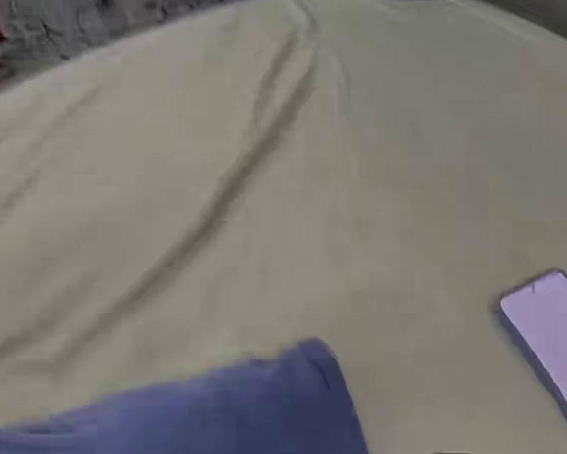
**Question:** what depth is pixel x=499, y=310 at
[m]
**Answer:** 0.292 m

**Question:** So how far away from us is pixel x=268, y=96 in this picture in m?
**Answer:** 0.637 m

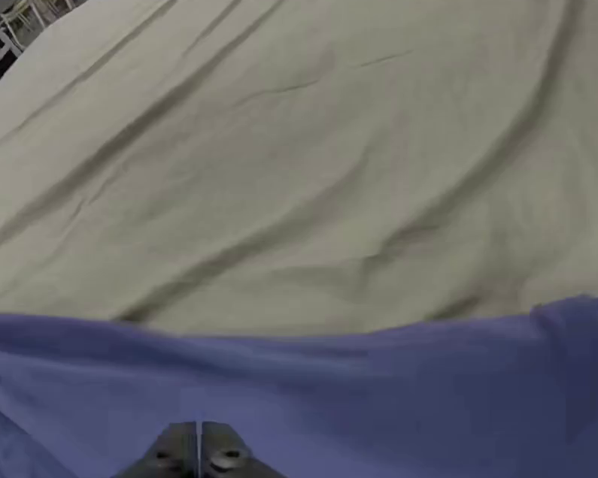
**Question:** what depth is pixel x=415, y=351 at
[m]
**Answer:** 0.217 m

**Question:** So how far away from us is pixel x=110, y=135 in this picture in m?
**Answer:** 0.489 m

